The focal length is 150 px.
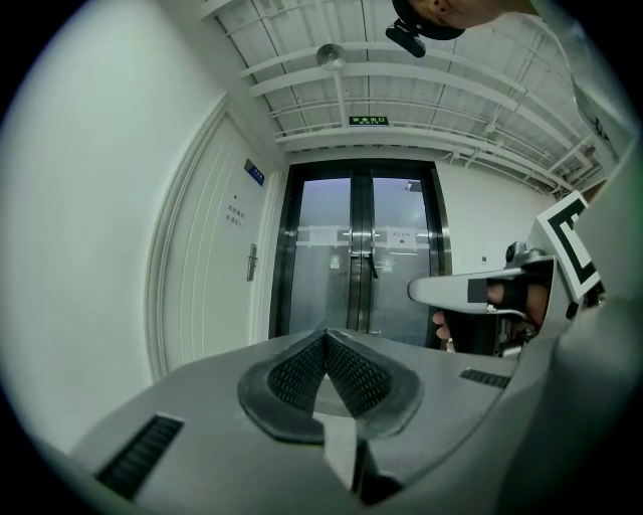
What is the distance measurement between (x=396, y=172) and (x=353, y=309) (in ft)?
5.464

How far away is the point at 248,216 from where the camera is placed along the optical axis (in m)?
1.211

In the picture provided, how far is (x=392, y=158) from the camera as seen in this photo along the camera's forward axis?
1.540m

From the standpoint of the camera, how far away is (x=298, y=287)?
1.643 meters

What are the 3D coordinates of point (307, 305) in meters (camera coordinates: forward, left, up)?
(1.588, 0.163, -0.518)

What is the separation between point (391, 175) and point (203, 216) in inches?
75.25

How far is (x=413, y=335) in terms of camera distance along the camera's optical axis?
1306mm

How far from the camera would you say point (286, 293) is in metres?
1.653

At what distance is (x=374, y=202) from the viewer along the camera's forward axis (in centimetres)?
159.4

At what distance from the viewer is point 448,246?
1273 millimetres

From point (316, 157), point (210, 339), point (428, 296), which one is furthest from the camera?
point (316, 157)

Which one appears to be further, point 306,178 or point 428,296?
point 306,178

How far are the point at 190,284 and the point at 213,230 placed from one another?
1.218 feet

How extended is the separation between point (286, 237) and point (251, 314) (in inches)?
36.06

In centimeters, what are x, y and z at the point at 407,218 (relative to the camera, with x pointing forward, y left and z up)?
(150.0, -91.6, 41.9)

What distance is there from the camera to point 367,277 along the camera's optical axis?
1475mm

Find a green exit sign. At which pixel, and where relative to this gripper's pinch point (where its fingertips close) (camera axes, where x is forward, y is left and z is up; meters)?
(371,122), offset (0.841, -0.379, 1.141)
